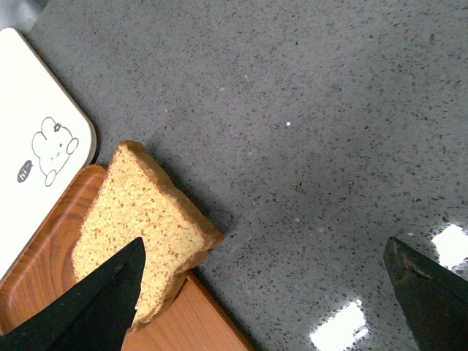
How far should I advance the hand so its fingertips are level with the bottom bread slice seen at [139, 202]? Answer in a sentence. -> In the pointing direction, the distance still to close between the jaws and the bottom bread slice seen at [139, 202] is 0.109 m.
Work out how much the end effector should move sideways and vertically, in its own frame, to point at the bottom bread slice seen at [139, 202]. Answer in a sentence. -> It's 0.082 m left and 0.059 m down in the gripper's frame.
